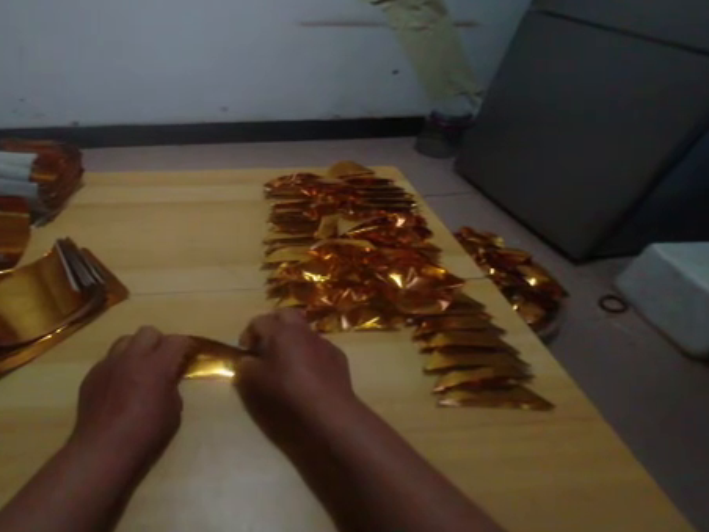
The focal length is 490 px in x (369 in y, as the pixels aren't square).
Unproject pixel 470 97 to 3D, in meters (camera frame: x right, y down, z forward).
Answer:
(0.480, -0.890, 1.986)

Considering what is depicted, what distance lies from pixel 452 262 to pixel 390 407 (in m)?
0.24

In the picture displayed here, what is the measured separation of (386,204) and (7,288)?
0.48m

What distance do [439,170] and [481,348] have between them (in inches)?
54.69

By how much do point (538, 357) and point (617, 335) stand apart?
0.96 meters

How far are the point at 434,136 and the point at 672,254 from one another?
953mm

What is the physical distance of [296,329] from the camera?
1.451ft

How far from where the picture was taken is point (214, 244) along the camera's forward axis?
0.60 metres

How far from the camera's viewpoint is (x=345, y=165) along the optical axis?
2.487 ft

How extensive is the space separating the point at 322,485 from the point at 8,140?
2.048 feet

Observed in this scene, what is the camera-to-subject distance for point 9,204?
0.54 m

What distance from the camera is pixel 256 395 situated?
423 millimetres

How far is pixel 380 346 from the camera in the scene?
525 mm

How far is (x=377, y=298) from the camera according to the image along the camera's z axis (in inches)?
21.75

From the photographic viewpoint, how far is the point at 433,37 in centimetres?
168.8

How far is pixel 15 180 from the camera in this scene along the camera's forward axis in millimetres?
503

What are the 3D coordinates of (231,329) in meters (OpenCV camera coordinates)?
(-0.119, 0.081, 0.499)

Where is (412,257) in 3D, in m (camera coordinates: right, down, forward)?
(0.062, -0.016, 0.589)
